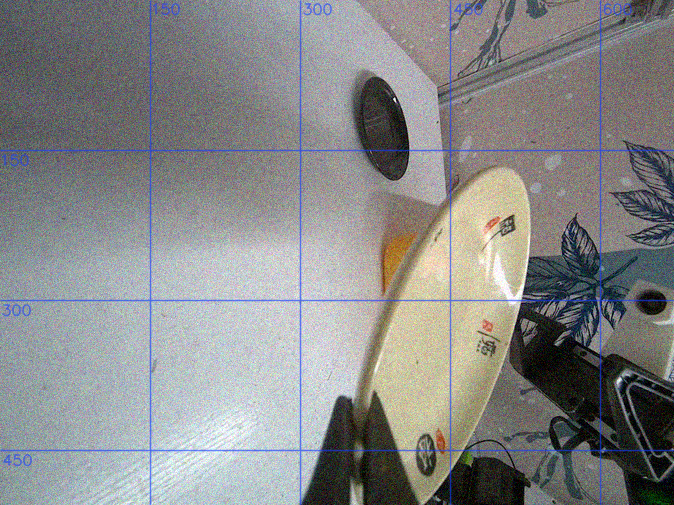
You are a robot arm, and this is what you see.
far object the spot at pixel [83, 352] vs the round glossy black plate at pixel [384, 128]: The round glossy black plate at pixel [384, 128]
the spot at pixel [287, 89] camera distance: 0.314 m
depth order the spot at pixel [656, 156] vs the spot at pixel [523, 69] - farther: The spot at pixel [523, 69]
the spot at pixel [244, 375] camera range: 0.257 m
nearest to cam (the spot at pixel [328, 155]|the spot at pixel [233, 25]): The spot at pixel [233, 25]
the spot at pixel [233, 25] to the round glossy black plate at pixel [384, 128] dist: 0.267 m
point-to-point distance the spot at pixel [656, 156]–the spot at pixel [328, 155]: 0.647 m
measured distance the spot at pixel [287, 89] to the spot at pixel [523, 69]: 0.632 m
